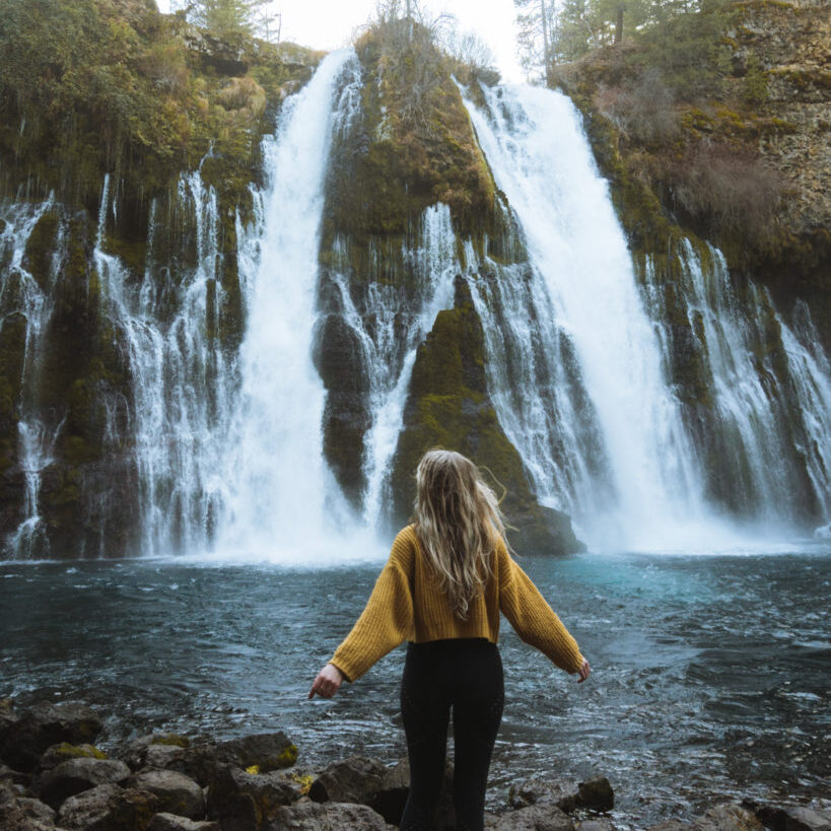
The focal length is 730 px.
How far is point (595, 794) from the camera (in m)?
4.516
